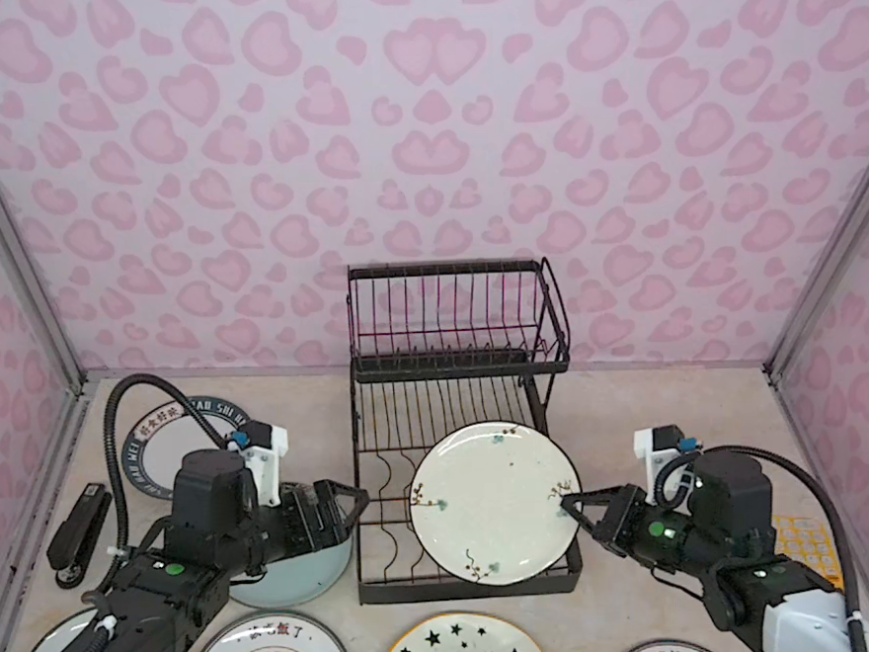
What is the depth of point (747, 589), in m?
0.62
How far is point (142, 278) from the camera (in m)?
1.12
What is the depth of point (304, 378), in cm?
123.1
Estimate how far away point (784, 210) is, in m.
1.05
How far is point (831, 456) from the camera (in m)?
1.14
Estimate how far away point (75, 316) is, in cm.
118.2
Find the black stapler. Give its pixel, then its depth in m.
(70, 551), 0.969 m
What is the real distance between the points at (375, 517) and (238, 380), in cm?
36.9
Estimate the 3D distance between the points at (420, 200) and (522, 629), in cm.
59.5
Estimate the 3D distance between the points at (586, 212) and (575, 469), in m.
0.41
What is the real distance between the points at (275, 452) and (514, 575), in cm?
29.6
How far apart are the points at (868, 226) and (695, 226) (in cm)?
22.5
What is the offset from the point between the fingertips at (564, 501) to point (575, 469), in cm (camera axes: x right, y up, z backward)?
1.4, 3.6, -0.8
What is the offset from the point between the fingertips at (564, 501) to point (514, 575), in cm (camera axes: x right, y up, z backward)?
-6.1, -7.9, 2.7
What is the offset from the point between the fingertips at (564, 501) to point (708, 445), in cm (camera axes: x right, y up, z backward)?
13.4, 6.5, 7.2
